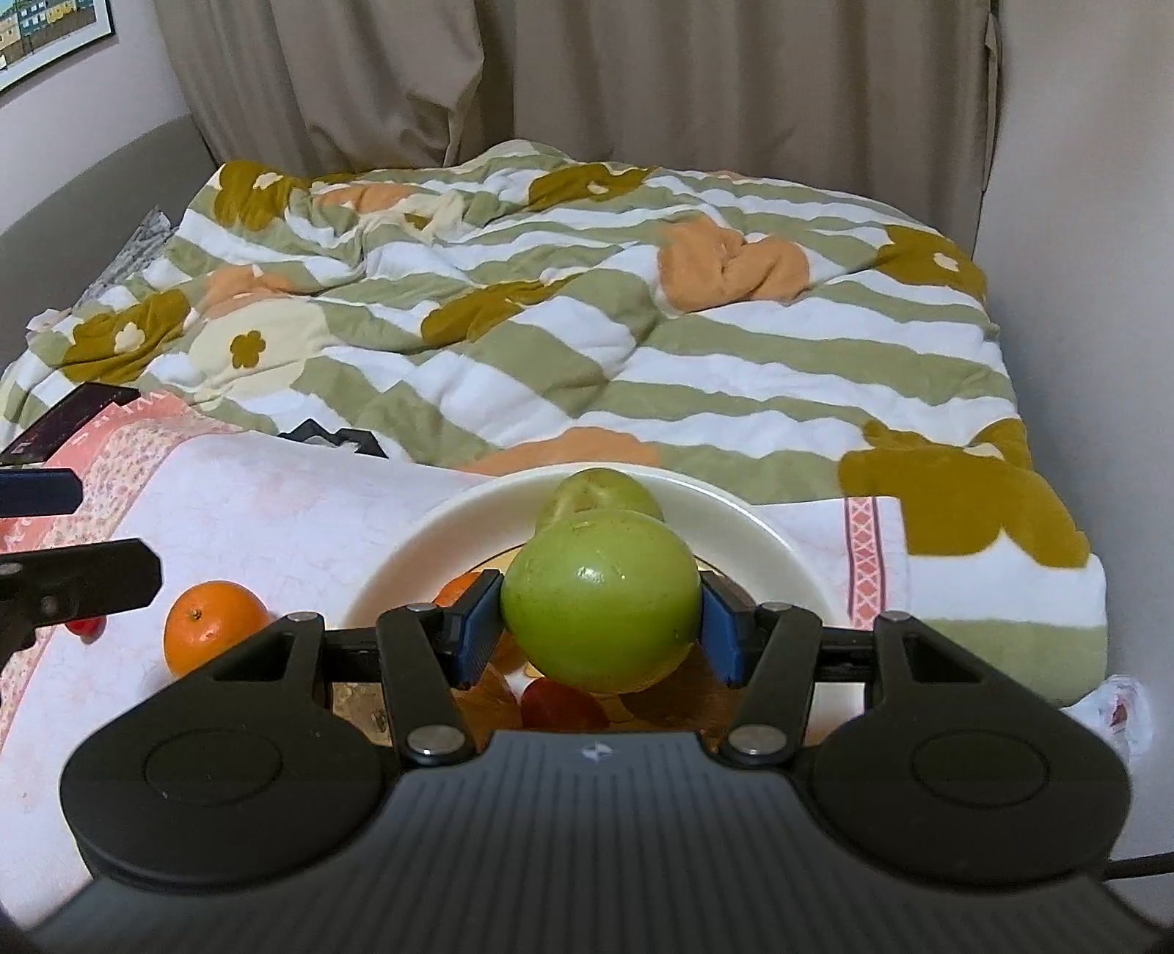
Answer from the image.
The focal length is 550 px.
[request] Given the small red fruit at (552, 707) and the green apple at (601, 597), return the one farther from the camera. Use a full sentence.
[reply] Between the small red fruit at (552, 707) and the green apple at (601, 597), the greater distance from the camera belongs to the small red fruit.
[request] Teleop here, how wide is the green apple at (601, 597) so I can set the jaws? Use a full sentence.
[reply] The physical width of the green apple at (601, 597) comes out to 47 mm.
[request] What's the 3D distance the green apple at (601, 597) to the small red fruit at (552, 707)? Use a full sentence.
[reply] The green apple at (601, 597) and the small red fruit at (552, 707) sit about 63 mm from each other.
